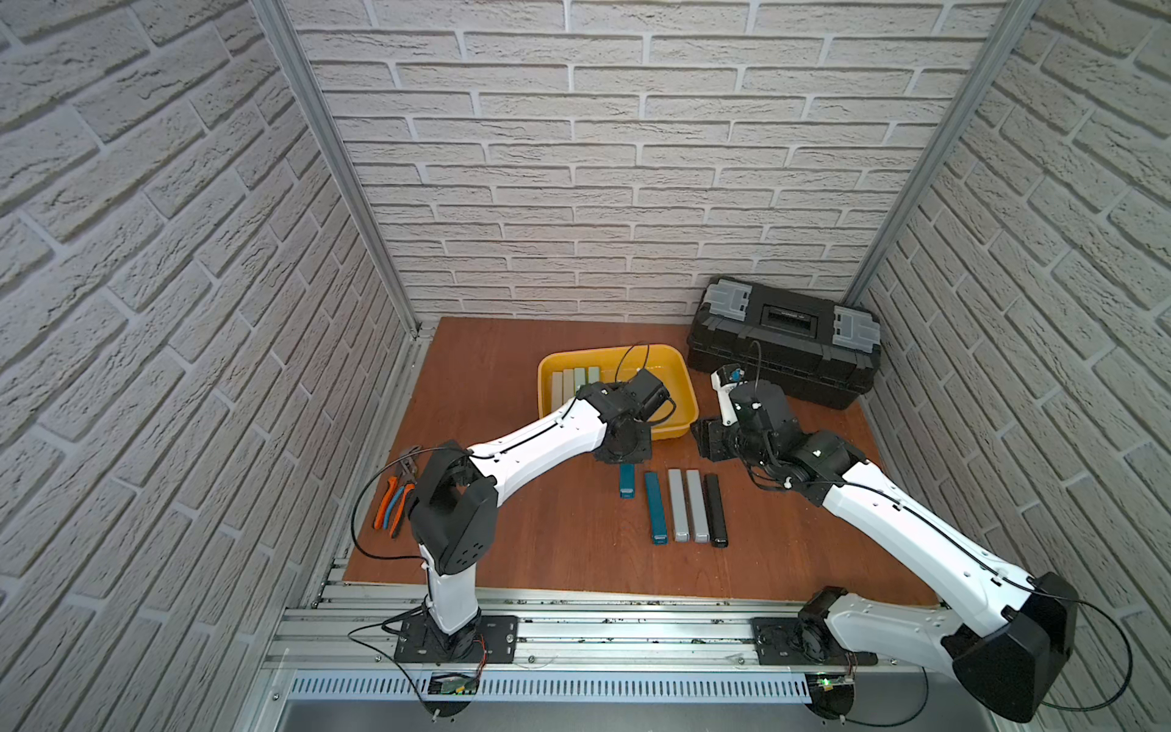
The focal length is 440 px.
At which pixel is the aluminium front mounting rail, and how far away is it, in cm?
(349, 632), 65.8 cm
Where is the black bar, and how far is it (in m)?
(718, 534), 0.858 m
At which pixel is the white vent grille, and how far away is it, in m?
(772, 688), 0.719 m
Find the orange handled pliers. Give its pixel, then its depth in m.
(393, 482), 0.919 m
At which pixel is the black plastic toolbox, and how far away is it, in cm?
(810, 349), 96.4 cm
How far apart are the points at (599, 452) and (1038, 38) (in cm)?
95.4
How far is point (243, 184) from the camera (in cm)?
66.9
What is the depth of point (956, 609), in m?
0.44
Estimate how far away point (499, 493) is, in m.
0.47
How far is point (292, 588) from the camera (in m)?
0.80
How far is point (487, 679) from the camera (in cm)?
72.2
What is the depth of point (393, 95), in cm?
81.9
